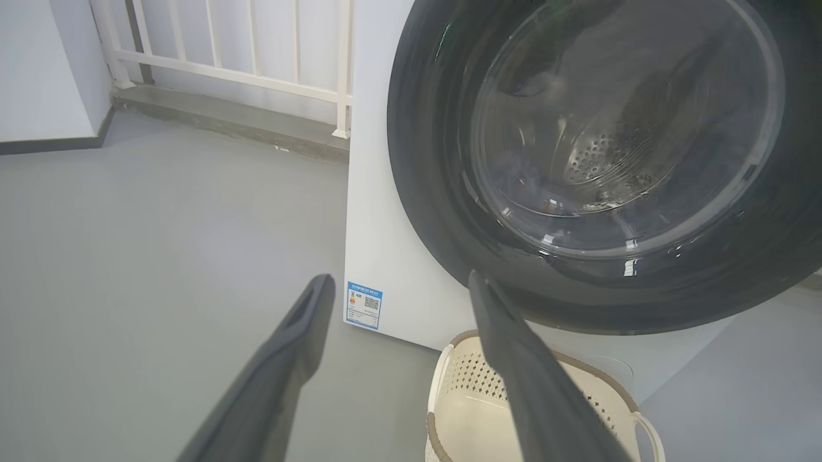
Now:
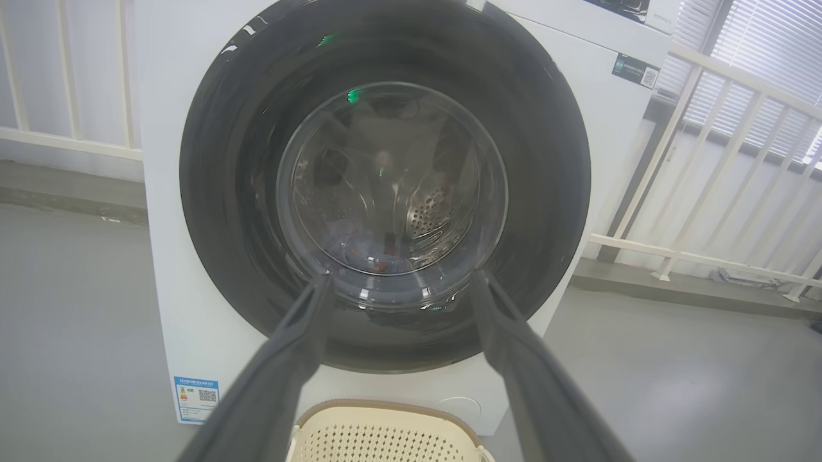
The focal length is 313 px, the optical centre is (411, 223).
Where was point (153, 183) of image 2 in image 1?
[358, 101]
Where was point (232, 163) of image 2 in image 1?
[436, 81]
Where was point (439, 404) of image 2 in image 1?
[587, 359]
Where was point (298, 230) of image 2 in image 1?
[480, 158]
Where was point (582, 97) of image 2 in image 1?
out of view
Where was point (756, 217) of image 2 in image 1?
out of view
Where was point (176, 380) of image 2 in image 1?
[349, 285]
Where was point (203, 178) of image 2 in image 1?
[409, 95]
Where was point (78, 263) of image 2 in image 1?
[262, 182]
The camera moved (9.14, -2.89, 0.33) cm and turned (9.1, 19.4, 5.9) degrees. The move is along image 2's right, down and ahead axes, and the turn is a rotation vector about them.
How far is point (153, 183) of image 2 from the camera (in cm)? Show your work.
In image 1: (358, 101)
Lens distortion: too large to triangulate
Depth by eye ≈ 33.3 cm
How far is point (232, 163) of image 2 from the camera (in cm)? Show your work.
In image 1: (436, 81)
Lens distortion: small
With the camera's turn undone = (436, 81) rotated by (-9.1, -19.4, -5.9) degrees = (318, 137)
Shift in x = 318 - 232 = 86 px
Pixels from centre = 318 - 411 = -93 px
Depth = (focal length · move right - pixels from centre · move ahead) / shift = (313 · 9.14 - (-93) · 0.33) / 86 = (2860.82 - (-30.69)) / 86 = 2891.51 / 86 = 33.6 cm
